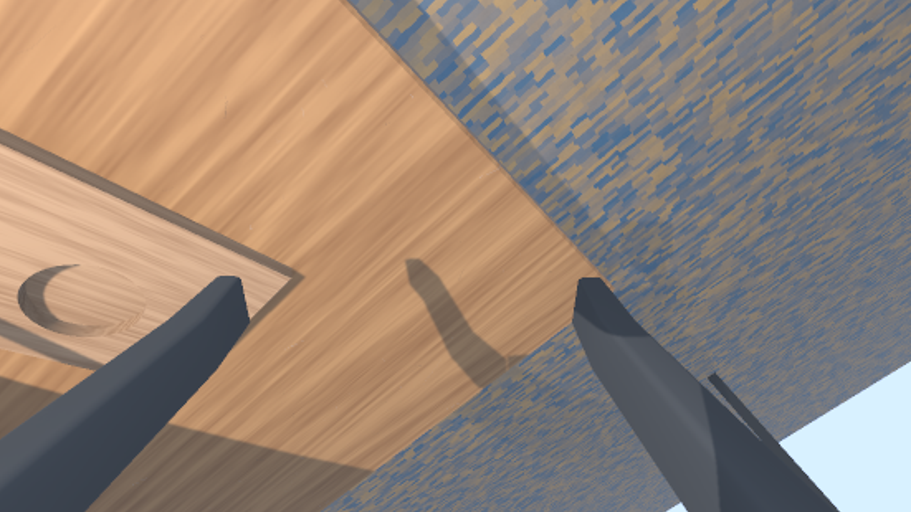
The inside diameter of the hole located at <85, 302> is 4.5 cm.
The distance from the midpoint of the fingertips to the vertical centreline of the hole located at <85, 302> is 14.2 cm.
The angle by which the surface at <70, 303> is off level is 0 degrees.
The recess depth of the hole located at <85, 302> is 0.7 cm.
